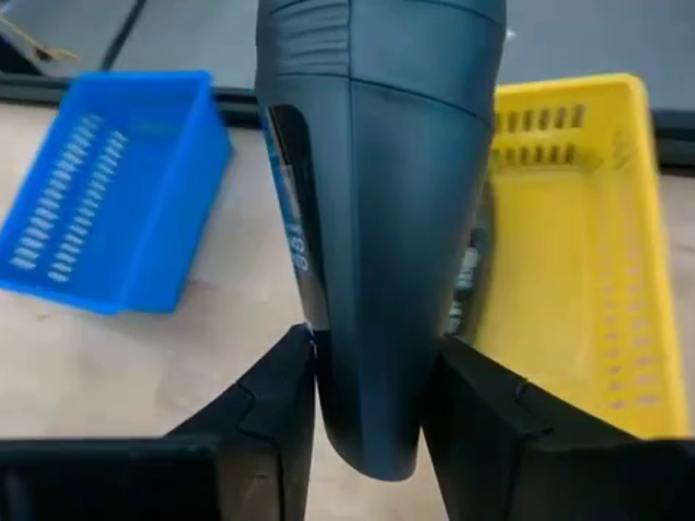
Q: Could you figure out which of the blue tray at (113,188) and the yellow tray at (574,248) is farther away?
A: The blue tray
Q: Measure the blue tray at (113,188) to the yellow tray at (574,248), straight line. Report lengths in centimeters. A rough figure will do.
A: ~30 centimeters
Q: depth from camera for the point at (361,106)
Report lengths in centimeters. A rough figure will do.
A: ~7 centimeters
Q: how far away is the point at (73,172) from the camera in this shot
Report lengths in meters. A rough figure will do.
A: ~0.31 meters
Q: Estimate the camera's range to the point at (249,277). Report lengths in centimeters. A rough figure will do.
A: ~28 centimeters
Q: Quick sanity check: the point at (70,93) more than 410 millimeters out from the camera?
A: Nope
